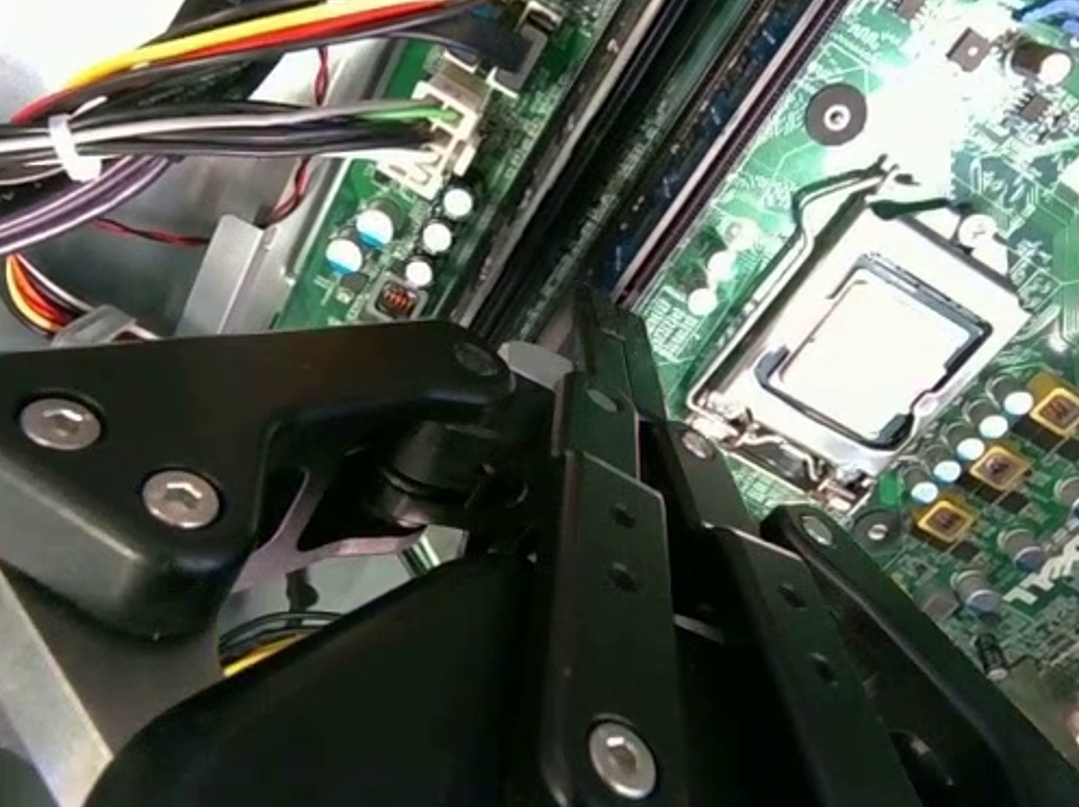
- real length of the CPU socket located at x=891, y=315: 7.1 centimetres
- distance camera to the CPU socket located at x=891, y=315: 18.5 centimetres
